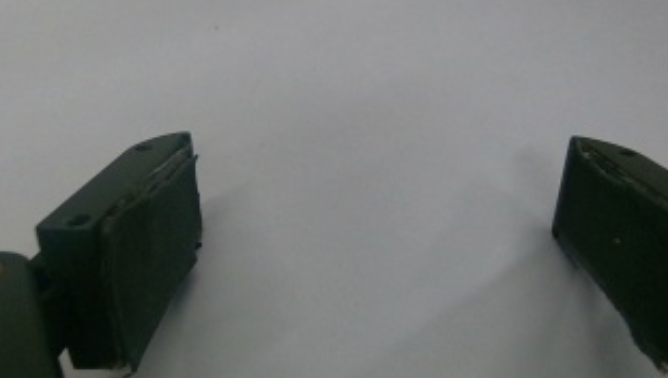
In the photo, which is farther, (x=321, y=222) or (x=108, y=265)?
(x=321, y=222)

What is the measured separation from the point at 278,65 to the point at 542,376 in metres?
0.10

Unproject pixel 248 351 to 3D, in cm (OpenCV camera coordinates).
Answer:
(-1.7, 3.2, 9.3)

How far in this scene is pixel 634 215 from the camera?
7.0 cm

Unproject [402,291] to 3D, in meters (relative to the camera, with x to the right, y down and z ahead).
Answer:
(0.015, 0.022, 0.099)

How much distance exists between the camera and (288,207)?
0.11 m

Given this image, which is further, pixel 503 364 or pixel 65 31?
pixel 65 31

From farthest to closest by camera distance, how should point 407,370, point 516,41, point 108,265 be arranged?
point 516,41
point 407,370
point 108,265

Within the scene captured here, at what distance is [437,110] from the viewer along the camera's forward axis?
0.12 m

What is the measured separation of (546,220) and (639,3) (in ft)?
0.32

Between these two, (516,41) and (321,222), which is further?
(516,41)

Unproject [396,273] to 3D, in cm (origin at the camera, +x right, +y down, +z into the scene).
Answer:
(1.4, 1.8, 10.1)

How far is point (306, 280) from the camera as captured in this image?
3.95 inches

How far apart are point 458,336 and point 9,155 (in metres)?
0.12

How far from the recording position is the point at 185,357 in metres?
0.09

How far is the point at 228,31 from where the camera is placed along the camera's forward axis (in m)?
0.14

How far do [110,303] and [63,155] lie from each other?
0.07 meters

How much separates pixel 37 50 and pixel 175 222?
0.10 m

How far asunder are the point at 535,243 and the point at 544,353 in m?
0.02

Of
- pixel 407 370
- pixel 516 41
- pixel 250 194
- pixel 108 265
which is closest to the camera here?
pixel 108 265

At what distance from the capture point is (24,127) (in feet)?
0.40

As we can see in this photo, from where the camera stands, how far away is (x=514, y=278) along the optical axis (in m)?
0.10

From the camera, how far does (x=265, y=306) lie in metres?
0.10
